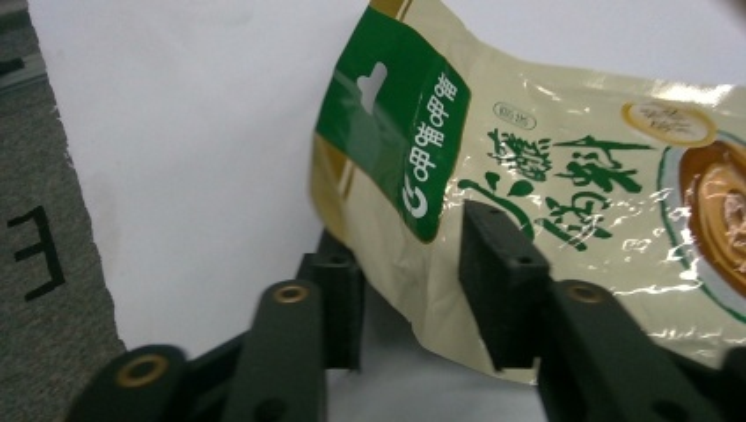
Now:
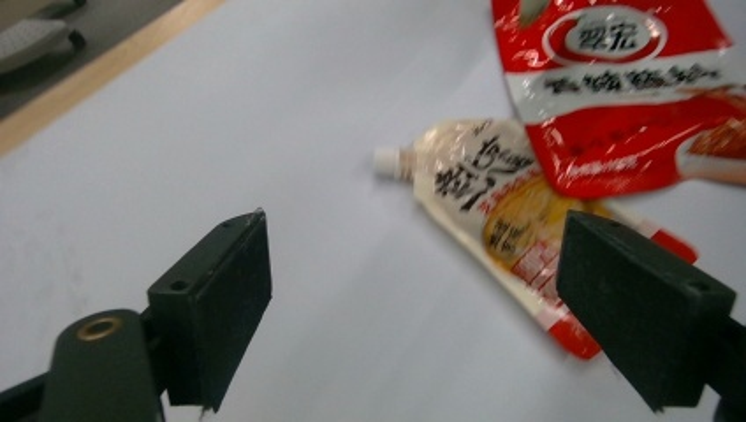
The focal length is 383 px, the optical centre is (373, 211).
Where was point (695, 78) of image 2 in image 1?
out of view
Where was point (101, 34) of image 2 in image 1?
out of view
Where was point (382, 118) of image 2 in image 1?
out of view
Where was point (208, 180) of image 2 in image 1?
out of view
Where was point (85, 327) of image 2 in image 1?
on the gripper
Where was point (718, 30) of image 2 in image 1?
out of view
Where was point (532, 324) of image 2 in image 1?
out of view
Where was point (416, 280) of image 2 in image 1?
[720, 52]
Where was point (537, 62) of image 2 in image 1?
out of view
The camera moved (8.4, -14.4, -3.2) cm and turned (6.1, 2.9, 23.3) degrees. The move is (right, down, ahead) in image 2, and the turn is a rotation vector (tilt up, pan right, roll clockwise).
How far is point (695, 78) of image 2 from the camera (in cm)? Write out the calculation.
In image 1: out of view, so can't triangulate
Estimated depth ~ 25.4 cm
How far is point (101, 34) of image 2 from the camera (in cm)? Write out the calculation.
In image 1: out of view, so can't triangulate
Estimated depth ~ 154.3 cm
